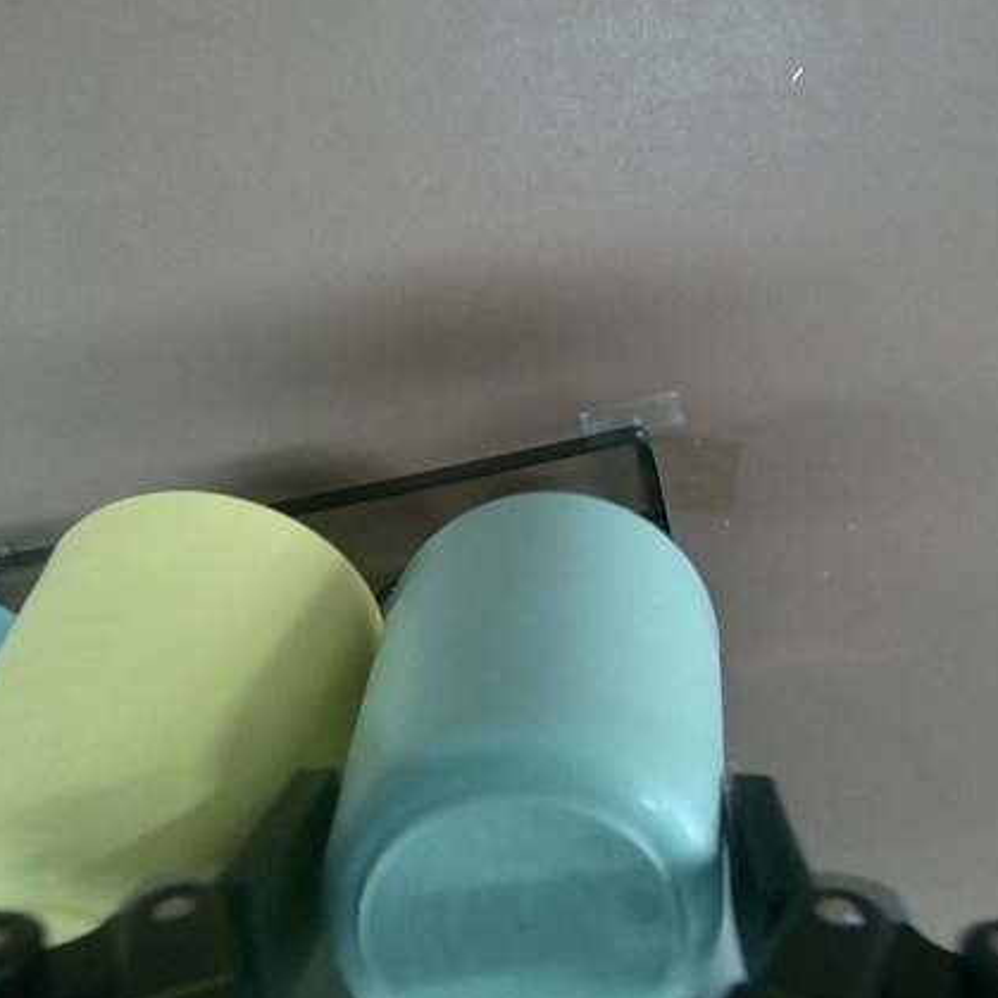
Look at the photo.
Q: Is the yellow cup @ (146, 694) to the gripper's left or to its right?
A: left
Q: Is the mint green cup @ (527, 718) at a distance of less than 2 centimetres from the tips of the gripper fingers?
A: no
